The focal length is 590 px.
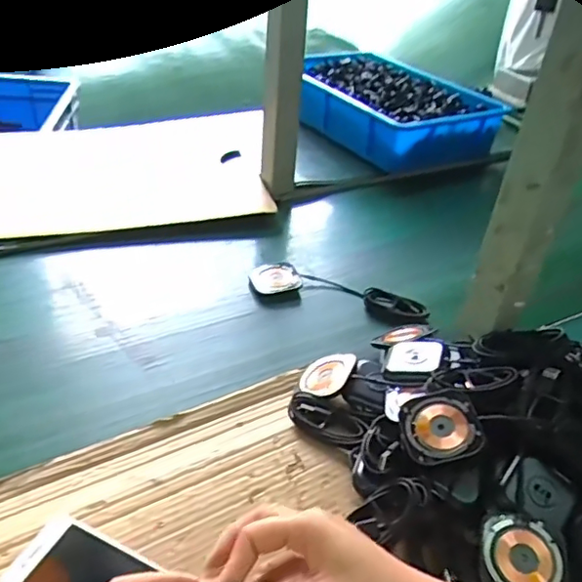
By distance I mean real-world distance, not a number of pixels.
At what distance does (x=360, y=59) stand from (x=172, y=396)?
98.8 centimetres

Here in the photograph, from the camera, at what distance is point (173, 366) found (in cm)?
60.9

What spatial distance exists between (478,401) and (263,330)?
0.27 m

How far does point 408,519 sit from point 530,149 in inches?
11.96

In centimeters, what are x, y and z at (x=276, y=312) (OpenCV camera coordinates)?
(-1.7, 2.6, 69.8)

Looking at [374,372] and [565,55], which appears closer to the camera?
[565,55]

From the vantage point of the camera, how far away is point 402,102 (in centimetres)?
110.8

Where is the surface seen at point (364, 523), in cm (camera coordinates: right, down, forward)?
(5.6, 17.7, 44.5)

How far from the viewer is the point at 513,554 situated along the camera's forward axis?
16.62 inches

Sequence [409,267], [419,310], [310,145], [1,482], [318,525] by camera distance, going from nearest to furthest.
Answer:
[318,525]
[1,482]
[419,310]
[409,267]
[310,145]

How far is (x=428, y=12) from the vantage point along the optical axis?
2.20 meters

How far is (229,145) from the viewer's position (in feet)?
3.51

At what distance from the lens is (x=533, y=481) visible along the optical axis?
0.46 m

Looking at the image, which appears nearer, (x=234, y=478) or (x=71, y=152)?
(x=234, y=478)

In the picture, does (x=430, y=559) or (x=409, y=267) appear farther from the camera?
(x=409, y=267)

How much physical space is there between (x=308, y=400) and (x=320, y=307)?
0.605ft

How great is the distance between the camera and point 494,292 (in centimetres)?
53.8

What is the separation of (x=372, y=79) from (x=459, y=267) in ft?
2.11

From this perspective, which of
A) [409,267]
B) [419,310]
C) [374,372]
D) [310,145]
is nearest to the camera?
[374,372]

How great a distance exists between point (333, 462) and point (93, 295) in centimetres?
35.9

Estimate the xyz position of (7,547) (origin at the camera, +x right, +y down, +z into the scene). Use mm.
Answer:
(-206, 186, 426)

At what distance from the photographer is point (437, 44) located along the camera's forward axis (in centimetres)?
216.5

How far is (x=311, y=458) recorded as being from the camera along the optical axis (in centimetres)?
51.2
